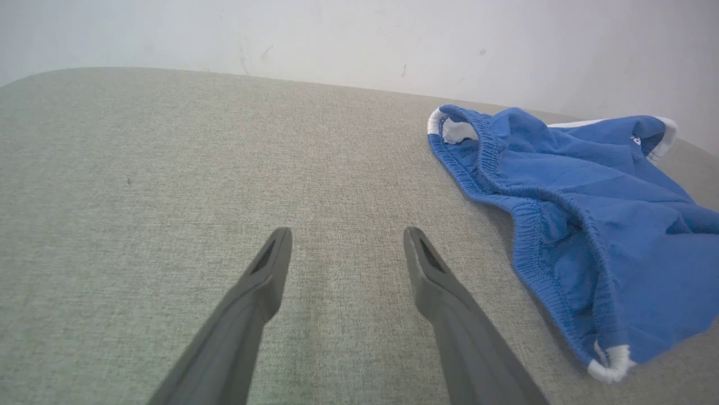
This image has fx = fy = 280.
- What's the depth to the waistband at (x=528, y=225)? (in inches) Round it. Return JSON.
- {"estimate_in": 6}
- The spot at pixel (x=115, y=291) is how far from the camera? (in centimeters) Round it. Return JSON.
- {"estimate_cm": 13}
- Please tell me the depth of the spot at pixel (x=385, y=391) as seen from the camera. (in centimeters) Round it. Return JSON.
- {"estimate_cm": 12}
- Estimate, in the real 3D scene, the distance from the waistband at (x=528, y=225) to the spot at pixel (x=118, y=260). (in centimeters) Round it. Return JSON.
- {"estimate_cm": 22}
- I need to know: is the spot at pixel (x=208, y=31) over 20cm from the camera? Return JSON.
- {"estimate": true}
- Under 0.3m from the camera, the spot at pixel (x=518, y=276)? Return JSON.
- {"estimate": true}
